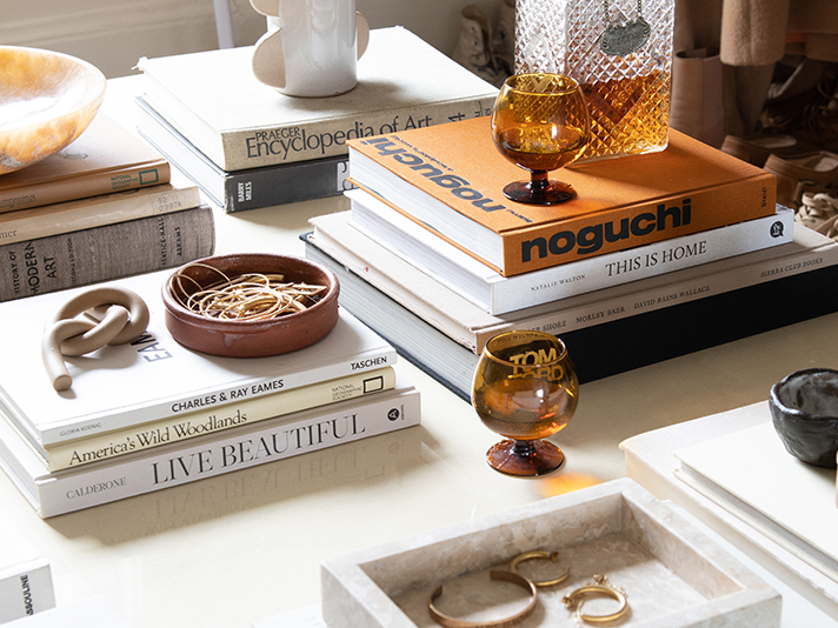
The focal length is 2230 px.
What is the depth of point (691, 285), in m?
1.65
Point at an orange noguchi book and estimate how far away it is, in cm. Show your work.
Pixel: (563, 231)
Opposite edges: (351, 178), (775, 207)
Apparent span = sqrt((775 - 351)**2 + (207 - 178)**2) = 425 px
Real span ~ 31.2 cm
Distance = focal length * real span / apparent span = 2230 * 31.2 / 425 = 163.7 cm
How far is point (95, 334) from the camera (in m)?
1.51
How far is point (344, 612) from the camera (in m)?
1.24
